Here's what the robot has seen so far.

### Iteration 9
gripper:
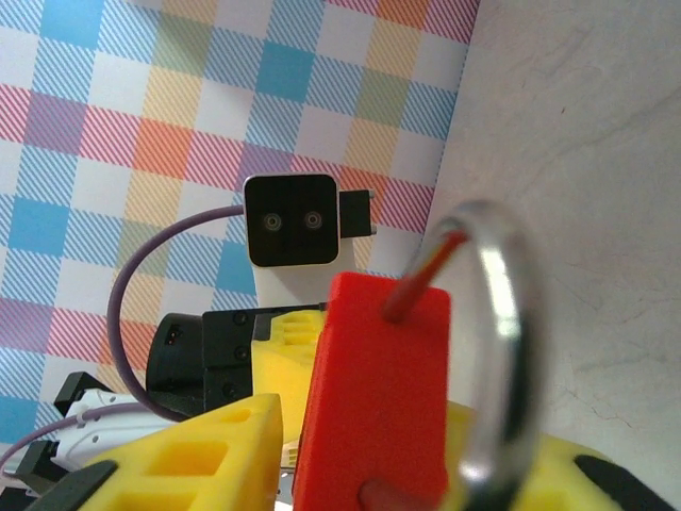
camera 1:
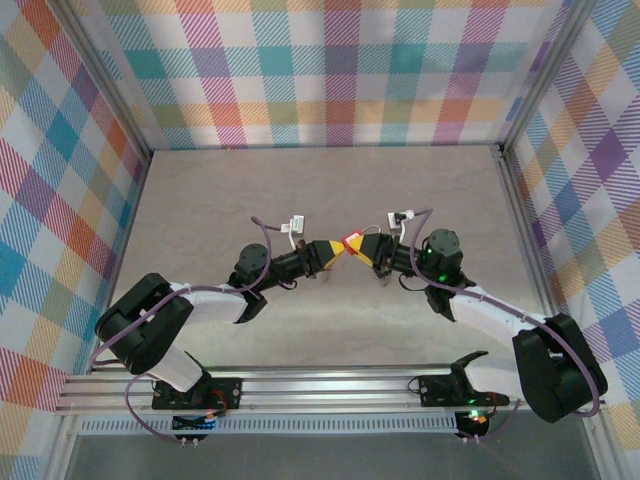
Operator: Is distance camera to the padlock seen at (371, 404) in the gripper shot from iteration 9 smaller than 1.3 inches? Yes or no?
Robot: No.

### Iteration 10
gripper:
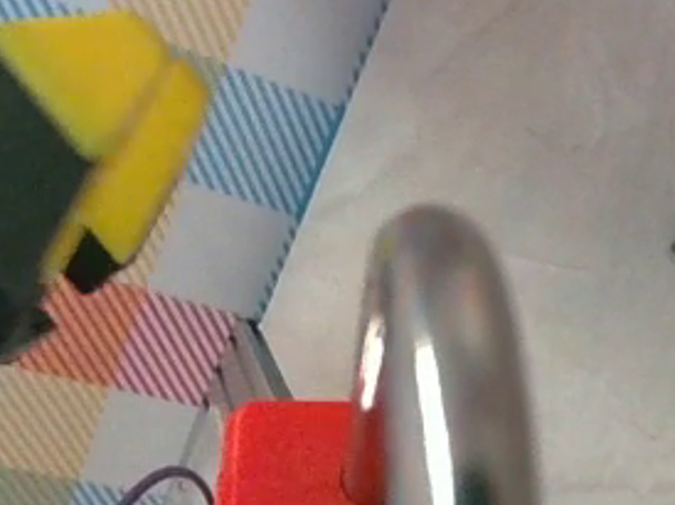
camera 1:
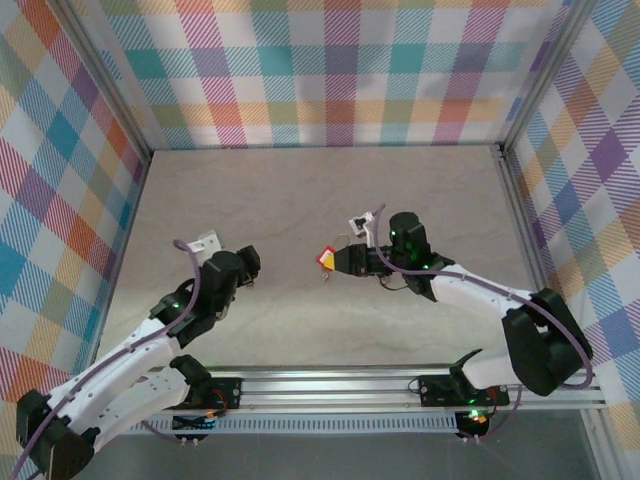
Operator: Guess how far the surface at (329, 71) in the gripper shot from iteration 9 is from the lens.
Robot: Approx. 28.6 inches.

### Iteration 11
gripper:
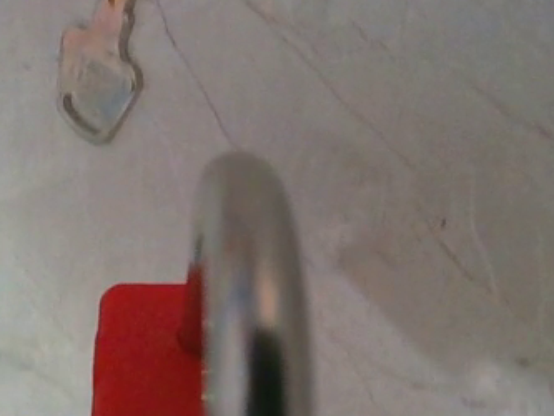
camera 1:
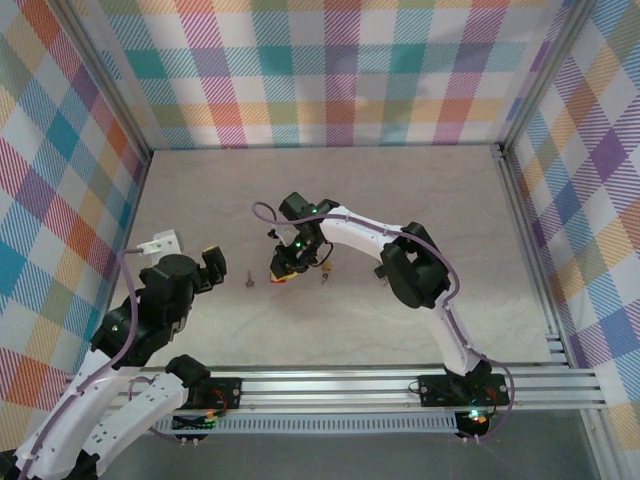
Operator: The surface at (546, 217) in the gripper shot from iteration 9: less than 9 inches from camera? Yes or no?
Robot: No.
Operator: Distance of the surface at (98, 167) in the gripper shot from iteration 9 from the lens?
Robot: Approx. 27.6 inches.
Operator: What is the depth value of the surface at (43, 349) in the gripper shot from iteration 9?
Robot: Approx. 28.5 inches.
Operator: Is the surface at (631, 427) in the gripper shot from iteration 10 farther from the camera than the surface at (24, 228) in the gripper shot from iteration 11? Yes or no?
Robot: Yes.
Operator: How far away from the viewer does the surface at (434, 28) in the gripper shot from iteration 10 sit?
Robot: Approx. 22.4 inches.
